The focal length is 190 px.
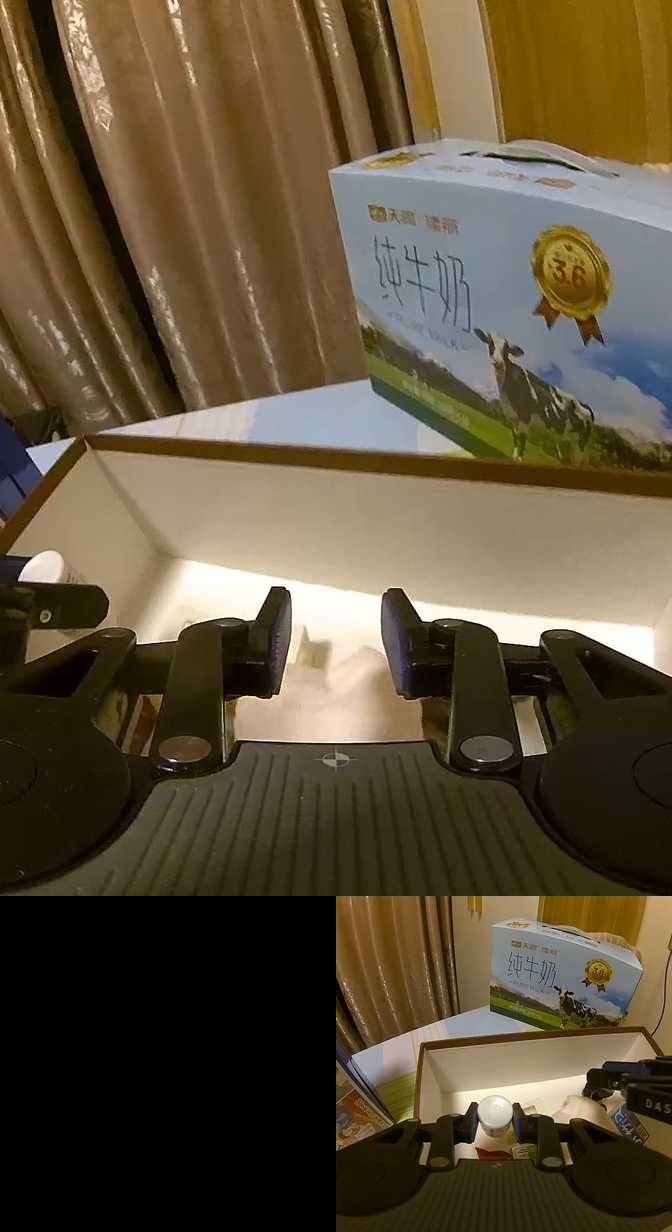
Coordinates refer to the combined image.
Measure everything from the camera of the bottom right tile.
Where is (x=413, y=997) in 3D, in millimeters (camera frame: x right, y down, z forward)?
(-624, -459, 1182)

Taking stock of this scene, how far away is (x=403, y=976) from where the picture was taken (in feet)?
3.438

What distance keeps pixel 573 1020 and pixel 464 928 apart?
75.2 cm

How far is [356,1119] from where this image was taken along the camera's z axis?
182mm

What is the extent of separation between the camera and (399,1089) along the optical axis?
0.967ft

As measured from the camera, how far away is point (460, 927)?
0.785 m

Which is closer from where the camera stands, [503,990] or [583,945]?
[583,945]

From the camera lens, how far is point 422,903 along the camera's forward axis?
2.245ft

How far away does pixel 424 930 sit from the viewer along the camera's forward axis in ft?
2.700

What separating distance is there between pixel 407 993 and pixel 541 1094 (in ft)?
4.047

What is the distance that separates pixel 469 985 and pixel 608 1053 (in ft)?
2.940

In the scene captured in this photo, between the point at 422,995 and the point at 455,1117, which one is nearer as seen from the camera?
the point at 455,1117

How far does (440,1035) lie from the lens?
38.0 centimetres

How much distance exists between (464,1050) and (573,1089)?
200 mm

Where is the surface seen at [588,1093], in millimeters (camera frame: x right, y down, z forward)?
(131, 45, 279)

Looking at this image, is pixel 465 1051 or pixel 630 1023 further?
pixel 630 1023

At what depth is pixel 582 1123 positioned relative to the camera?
8.9cm

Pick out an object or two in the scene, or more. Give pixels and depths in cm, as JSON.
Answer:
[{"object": "open cardboard box", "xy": [526, 1067], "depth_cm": 27.8}, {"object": "white-capped jar", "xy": [494, 1115], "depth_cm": 13.7}, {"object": "white knitted cloth", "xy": [581, 1111], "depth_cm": 23.5}, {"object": "red packet", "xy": [492, 1154], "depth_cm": 22.2}, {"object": "blue carton", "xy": [627, 1125], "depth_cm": 24.3}]
